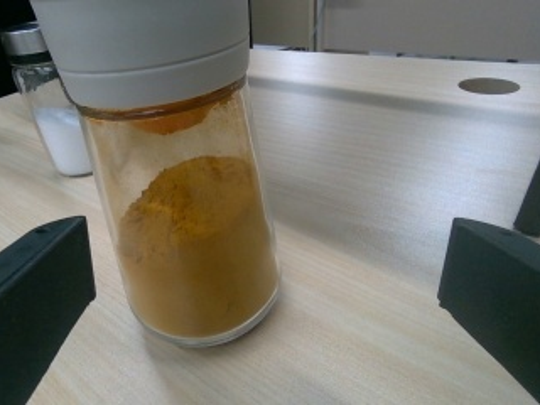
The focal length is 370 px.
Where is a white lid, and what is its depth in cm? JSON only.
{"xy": [147, 53], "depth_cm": 10.4}
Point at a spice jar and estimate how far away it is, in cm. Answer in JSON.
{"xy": [154, 78], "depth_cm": 10.8}
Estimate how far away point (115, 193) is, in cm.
13.2
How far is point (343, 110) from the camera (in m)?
0.378
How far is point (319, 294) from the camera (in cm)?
18.8
